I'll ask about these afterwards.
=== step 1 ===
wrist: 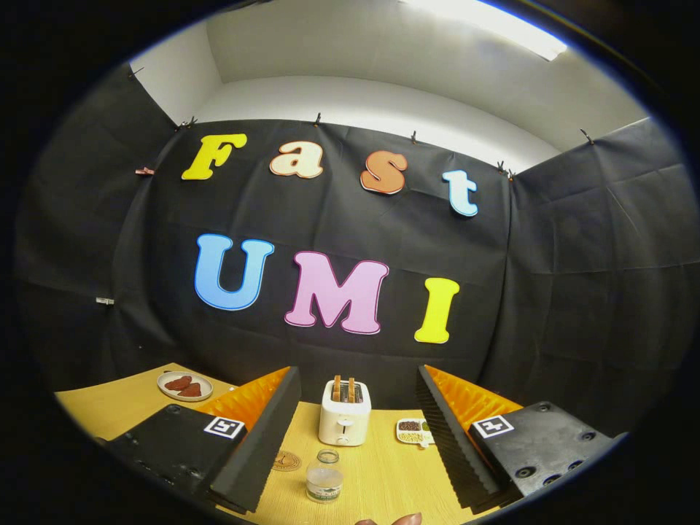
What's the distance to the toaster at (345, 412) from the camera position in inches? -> 17.3 in
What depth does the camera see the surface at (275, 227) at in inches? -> 34.6 in
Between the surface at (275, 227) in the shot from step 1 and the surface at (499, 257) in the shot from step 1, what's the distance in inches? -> 38.2 in
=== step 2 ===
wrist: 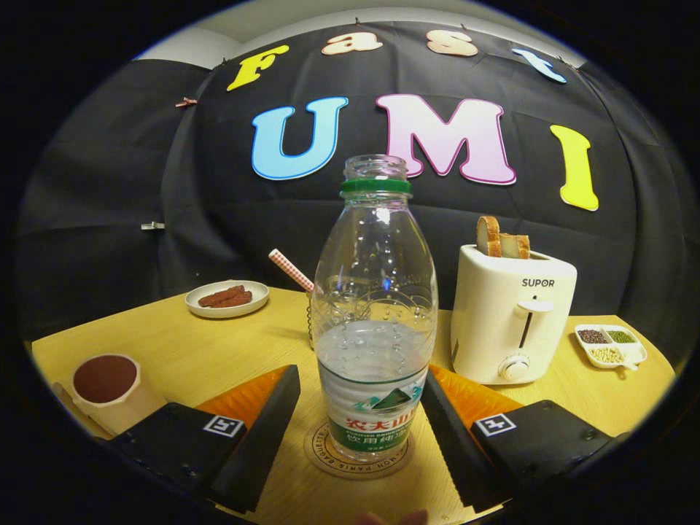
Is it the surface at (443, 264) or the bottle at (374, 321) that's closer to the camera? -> the bottle at (374, 321)
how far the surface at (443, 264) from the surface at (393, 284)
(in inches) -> 19.4 in
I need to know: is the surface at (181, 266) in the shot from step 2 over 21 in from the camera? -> yes
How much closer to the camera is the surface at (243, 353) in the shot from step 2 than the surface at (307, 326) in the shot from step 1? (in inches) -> 19.9 in
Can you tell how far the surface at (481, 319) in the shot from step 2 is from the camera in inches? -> 8.4 in
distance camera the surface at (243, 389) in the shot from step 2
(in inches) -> 4.0 in
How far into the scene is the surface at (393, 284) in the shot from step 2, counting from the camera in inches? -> 3.6 in
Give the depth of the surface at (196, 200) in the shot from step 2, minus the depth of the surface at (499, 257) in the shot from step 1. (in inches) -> -5.8 in
